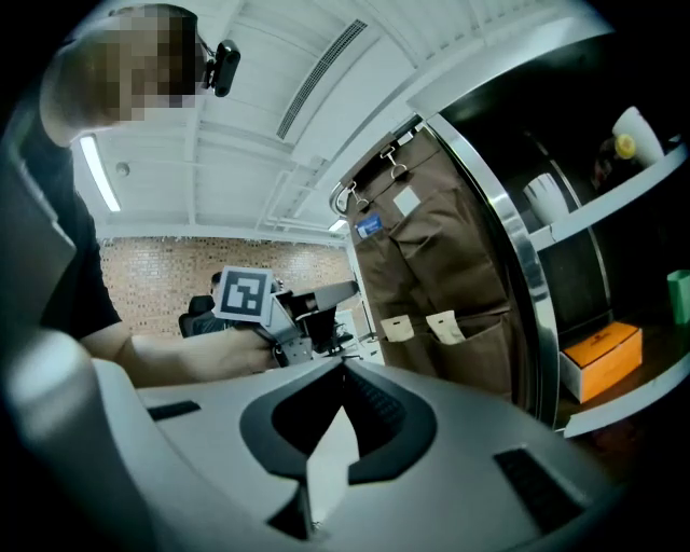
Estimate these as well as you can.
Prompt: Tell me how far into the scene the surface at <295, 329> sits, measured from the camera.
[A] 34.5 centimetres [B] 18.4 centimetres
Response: B

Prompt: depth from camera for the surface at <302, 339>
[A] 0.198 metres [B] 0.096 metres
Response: A

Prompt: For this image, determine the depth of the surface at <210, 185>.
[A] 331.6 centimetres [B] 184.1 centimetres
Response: B

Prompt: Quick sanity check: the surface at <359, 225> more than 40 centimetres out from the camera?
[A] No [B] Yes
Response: A

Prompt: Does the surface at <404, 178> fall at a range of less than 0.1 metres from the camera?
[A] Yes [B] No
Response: B

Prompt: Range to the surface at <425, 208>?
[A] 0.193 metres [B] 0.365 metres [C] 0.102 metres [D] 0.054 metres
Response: A

